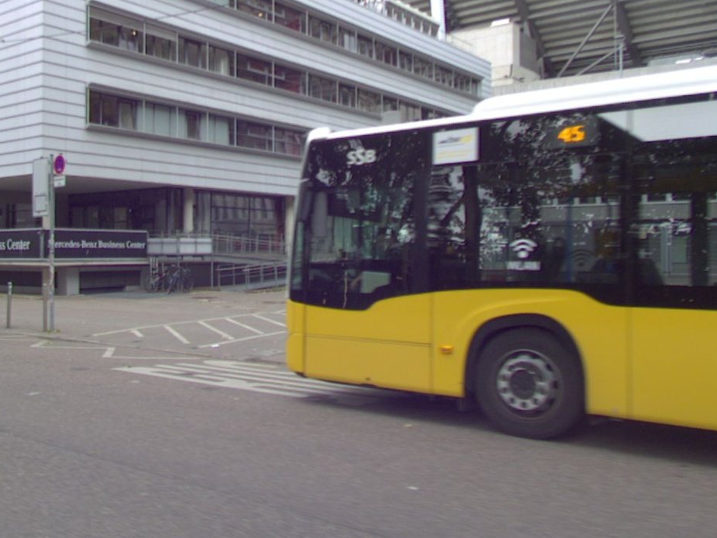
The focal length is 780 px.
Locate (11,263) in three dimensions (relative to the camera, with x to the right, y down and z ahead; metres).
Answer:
(-12.14, -0.15, 25.75)

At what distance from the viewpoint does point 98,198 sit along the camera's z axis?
36957 millimetres

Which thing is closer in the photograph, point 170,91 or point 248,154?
point 170,91

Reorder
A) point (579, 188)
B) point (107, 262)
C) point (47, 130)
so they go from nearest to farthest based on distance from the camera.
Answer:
point (579, 188) → point (47, 130) → point (107, 262)

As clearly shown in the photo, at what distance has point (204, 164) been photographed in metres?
31.8

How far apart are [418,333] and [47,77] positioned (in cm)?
2175

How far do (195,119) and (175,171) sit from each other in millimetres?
2798

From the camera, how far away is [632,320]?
663 cm

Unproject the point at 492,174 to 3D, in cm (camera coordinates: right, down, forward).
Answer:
(130, -92, 810)

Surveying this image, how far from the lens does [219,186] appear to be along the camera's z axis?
32.6m

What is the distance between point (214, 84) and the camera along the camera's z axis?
32.2 metres

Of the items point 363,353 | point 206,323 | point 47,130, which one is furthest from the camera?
point 47,130

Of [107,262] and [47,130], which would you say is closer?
[47,130]

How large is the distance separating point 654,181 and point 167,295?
22.2m

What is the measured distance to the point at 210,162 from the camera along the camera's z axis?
32.1 meters

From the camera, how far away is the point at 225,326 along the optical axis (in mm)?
17190

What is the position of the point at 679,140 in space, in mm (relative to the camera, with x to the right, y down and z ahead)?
(2417, -967, 6480)

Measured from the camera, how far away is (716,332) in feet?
20.7

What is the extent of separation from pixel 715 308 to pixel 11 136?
25.1 metres

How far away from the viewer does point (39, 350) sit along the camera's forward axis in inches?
503

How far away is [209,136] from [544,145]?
27.0 m

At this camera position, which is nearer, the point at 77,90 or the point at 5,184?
the point at 77,90

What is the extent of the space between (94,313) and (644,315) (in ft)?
55.8
